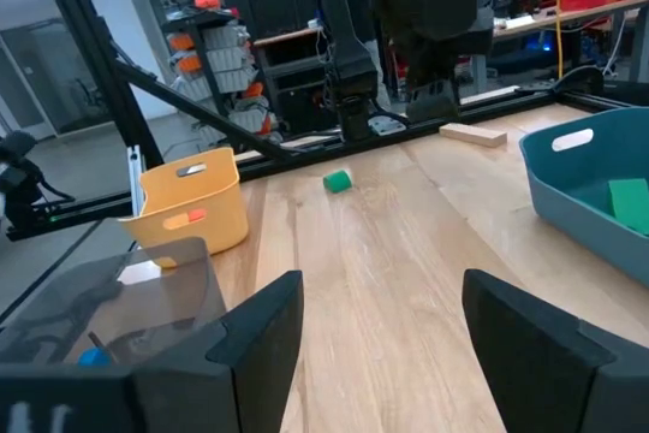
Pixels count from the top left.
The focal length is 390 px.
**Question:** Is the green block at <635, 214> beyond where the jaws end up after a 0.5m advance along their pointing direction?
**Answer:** No

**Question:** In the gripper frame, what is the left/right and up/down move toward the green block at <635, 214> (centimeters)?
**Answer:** 24.5cm to the right, 6.1cm down

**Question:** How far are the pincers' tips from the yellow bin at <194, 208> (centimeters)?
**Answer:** 36.7cm

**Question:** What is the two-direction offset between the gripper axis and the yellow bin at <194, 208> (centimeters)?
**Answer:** 17.7cm to the left, 8.6cm down

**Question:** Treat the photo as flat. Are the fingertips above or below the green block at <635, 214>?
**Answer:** Below

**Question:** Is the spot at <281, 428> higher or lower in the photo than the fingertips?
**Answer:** Lower

